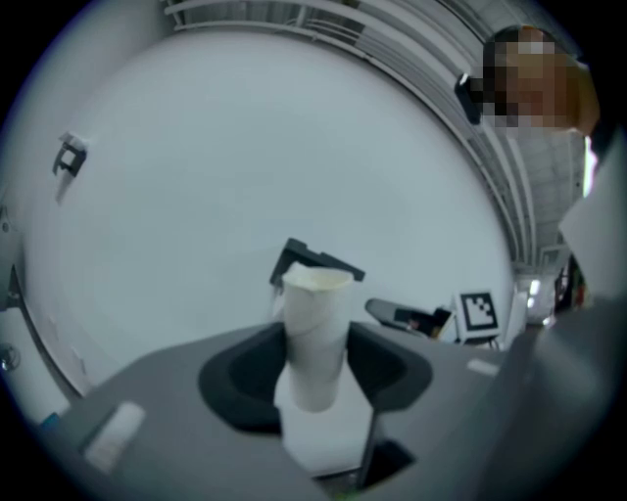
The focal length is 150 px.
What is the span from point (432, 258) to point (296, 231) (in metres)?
0.546

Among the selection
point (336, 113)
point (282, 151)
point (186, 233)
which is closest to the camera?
point (186, 233)

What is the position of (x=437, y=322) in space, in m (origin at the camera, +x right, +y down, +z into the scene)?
(0.162, 0.096, 0.151)

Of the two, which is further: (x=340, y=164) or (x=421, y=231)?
(x=421, y=231)

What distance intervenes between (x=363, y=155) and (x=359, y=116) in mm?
219

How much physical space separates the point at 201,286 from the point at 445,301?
2.952 feet

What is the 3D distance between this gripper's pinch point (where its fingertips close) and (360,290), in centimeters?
31.6

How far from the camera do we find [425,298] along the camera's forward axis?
480 mm

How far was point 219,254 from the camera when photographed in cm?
30.7

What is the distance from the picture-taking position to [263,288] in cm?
33.2

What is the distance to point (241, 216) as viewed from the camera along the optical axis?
0.326m

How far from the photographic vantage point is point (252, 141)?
1.127ft

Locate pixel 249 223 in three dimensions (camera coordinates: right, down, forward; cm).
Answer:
(-15.5, -6.3, 33.1)

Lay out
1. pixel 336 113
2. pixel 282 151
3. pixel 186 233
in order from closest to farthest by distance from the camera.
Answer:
pixel 186 233 < pixel 282 151 < pixel 336 113

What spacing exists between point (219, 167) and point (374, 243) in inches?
18.84

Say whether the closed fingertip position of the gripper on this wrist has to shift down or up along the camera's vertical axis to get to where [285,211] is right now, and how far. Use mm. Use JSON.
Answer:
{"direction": "up", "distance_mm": 149}

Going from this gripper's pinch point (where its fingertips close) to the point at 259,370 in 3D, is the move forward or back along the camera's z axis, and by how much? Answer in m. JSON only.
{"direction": "back", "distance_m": 0.052}

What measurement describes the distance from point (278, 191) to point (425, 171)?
674mm

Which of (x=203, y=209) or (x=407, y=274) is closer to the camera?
(x=203, y=209)

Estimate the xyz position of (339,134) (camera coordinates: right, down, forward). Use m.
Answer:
(0.085, -0.398, 0.429)

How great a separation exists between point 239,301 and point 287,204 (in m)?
0.265

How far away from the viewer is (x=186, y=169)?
0.288 m

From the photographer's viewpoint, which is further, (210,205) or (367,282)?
(367,282)

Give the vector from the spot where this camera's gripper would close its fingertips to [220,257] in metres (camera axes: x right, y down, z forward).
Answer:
(-0.224, -0.035, 0.197)

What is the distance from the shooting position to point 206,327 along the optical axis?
0.936 feet

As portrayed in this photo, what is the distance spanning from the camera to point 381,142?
484mm

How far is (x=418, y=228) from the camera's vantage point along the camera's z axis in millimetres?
491
